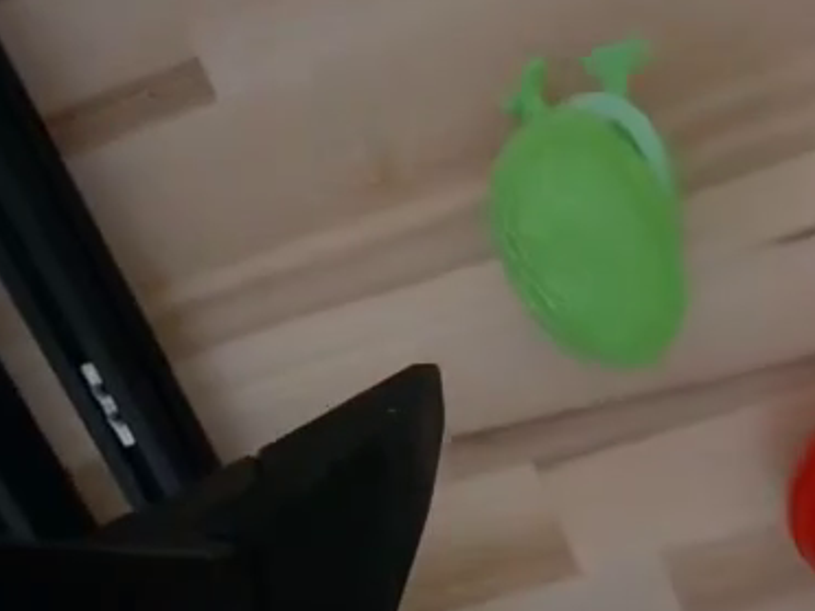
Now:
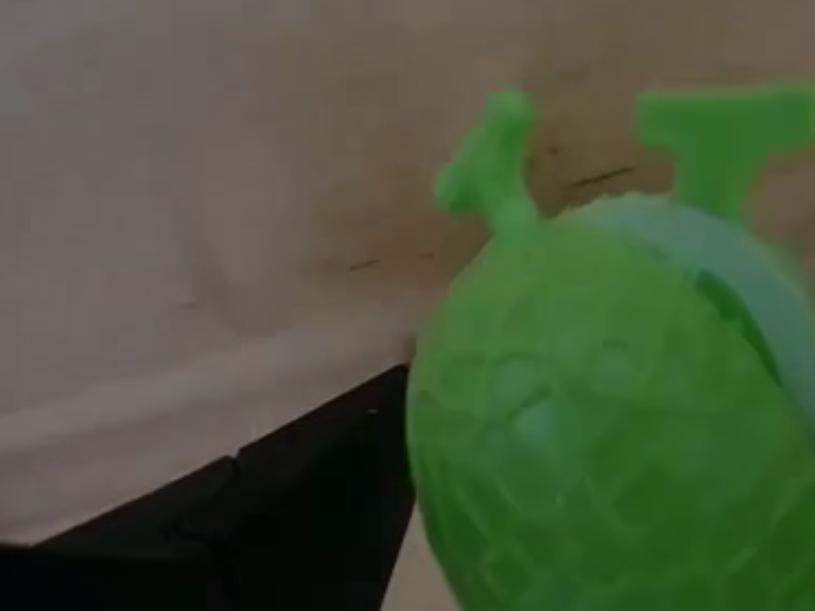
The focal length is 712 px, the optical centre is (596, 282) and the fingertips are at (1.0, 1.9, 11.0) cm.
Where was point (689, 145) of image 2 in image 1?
[604, 69]
